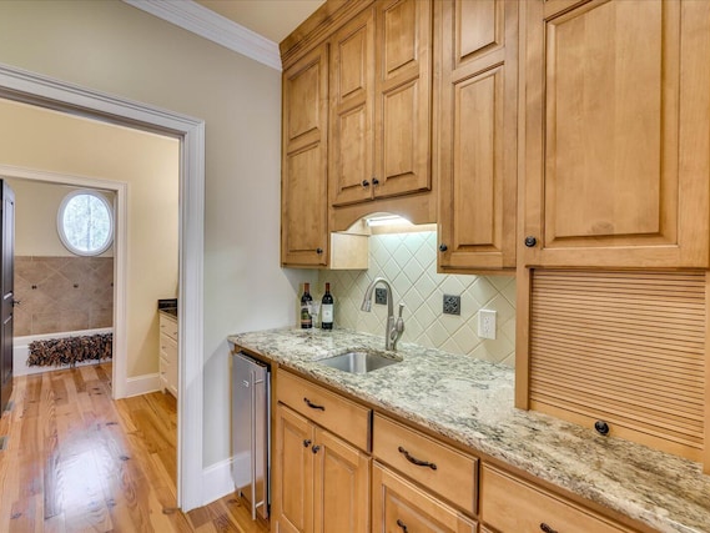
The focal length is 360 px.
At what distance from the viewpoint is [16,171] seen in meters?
3.01

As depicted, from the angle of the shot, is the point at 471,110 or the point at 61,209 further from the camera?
the point at 61,209

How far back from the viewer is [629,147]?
0.85m

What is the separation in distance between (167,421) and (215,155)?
2.33 meters

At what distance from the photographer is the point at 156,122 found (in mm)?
1867

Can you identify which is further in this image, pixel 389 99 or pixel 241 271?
pixel 241 271

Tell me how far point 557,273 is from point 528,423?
0.43 metres

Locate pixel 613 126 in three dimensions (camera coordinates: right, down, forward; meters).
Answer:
(0.65, -0.35, 0.87)

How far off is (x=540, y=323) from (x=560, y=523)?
0.49 meters

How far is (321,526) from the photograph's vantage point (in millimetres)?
1432

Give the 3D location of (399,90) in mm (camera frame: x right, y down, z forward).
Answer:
(199, -772, 1562)

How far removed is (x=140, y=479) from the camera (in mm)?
2272

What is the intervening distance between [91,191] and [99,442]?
152 inches

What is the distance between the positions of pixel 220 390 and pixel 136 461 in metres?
0.99

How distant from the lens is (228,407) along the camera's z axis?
2.15 meters

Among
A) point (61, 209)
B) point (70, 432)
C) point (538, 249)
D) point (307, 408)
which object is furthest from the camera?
point (61, 209)

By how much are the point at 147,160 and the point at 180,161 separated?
2189mm

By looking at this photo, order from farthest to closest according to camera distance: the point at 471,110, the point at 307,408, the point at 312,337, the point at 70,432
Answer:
the point at 70,432, the point at 312,337, the point at 307,408, the point at 471,110

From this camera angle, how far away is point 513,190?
1.16m

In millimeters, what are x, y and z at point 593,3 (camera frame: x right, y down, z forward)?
(623, -688, 913)

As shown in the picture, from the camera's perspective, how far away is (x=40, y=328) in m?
4.84

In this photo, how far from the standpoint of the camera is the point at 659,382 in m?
0.82
